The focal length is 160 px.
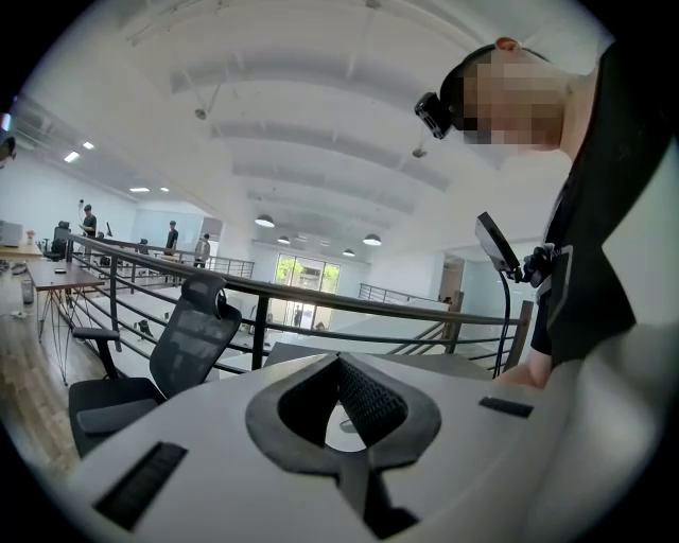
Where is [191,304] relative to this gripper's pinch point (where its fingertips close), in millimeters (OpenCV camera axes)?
(-740, 97, 514)

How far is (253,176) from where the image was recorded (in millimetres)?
3940

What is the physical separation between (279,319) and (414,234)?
7.36m

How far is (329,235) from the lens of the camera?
720.0 cm

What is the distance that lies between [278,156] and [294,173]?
2.505ft

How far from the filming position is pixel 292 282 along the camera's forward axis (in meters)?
6.95

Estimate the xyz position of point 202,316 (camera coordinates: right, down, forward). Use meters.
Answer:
(-0.630, 0.193, 0.594)

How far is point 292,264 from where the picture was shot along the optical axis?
22.717 ft

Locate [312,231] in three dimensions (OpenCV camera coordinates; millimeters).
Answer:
(-1221, -1965, 7117)

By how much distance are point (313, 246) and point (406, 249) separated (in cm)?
404.4

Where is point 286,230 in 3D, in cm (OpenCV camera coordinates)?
(-232.3, -196.5, 681.1)

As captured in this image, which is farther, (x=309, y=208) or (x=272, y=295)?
(x=309, y=208)

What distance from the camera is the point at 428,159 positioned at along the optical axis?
2.61 meters

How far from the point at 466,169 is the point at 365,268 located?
5.54 metres

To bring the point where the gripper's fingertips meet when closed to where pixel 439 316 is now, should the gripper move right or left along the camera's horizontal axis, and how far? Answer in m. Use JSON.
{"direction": "right", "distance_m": 0.694}

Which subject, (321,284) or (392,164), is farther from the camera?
(321,284)

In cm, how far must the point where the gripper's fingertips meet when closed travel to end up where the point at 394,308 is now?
90.3

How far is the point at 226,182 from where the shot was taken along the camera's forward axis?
146.68 inches

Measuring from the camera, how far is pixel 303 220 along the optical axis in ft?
21.51

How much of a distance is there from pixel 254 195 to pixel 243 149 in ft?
7.36

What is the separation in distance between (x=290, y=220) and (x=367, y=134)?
16.200 feet

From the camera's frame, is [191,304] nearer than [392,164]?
Yes

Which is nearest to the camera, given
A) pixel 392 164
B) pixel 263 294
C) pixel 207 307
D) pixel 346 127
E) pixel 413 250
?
pixel 207 307

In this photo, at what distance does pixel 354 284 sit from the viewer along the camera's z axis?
7.40m

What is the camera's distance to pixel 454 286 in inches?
172.78

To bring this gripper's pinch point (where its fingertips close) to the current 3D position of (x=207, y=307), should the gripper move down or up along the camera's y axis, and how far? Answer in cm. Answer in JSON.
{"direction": "down", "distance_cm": 8.2}

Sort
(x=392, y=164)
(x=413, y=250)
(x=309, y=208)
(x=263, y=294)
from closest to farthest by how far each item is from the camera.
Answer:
1. (x=263, y=294)
2. (x=392, y=164)
3. (x=413, y=250)
4. (x=309, y=208)
